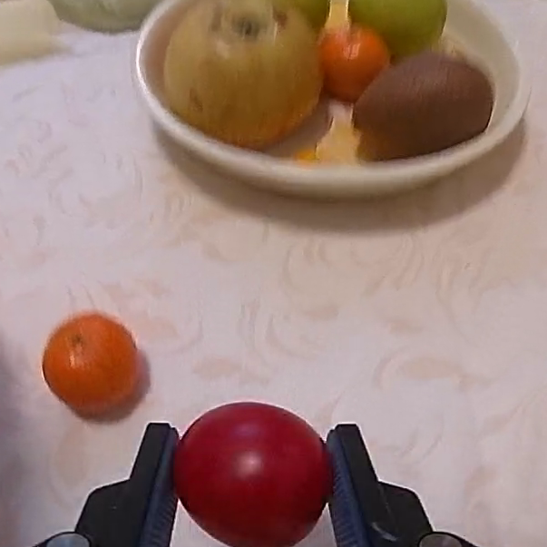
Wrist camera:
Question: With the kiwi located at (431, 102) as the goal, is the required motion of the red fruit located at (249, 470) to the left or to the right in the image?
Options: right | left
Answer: right

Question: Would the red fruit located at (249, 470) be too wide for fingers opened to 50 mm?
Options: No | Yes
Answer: No

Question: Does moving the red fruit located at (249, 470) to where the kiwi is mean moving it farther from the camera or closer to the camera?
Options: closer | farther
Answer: farther

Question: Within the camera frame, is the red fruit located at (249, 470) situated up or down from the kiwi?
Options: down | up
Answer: down

